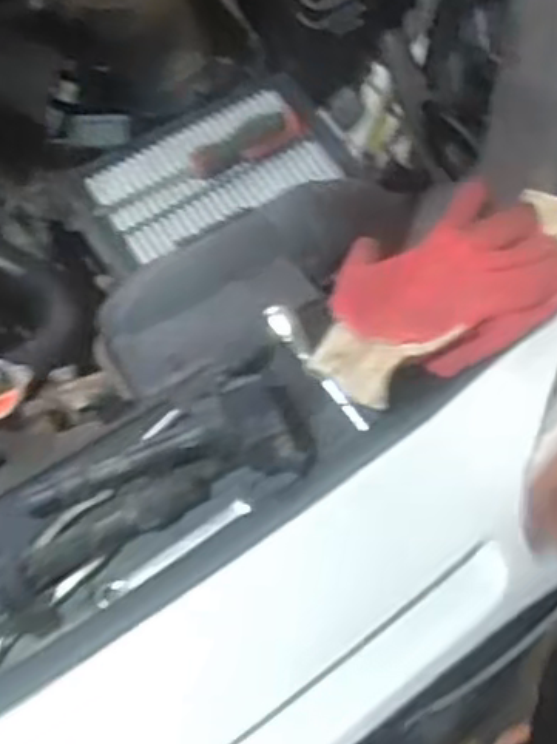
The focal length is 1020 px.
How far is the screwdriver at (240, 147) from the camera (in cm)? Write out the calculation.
Opposite edges: (190, 162), (302, 122)
Real span across the line of sight: about 10.7 cm
Span in pixels = sqrt((302 - 190)^2 + (162 - 122)^2) = 119 px
Depth = focal length * real span / span in pixels = 1020 * 10.7 / 119 = 91.7 cm
